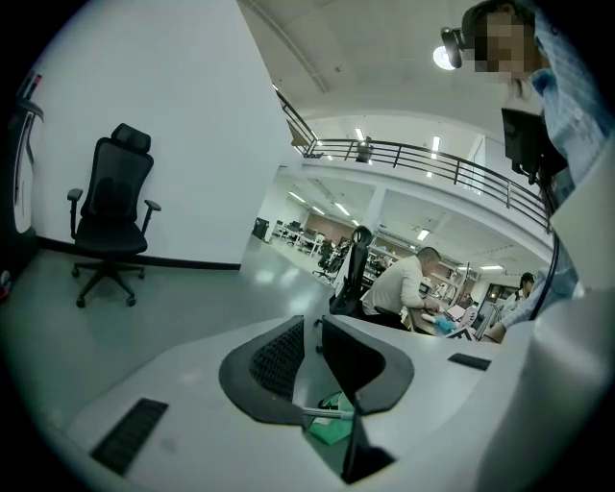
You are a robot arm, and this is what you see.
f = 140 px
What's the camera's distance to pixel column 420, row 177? 2.42 m.
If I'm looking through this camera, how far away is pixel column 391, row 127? 3.93 m.
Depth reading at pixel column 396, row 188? 2.68 m.
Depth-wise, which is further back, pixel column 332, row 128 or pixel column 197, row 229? Pixel column 332, row 128.
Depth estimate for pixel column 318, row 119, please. 5.02 m.
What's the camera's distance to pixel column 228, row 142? 1.22 m.
